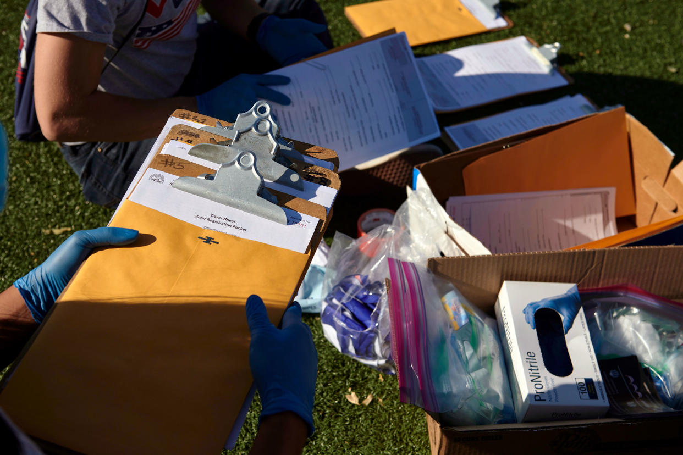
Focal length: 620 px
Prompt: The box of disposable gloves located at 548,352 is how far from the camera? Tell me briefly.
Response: About 907 millimeters.

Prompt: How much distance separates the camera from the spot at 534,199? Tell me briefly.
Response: About 1170 millimeters.

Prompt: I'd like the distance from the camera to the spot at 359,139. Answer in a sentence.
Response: That's 1111 millimeters.

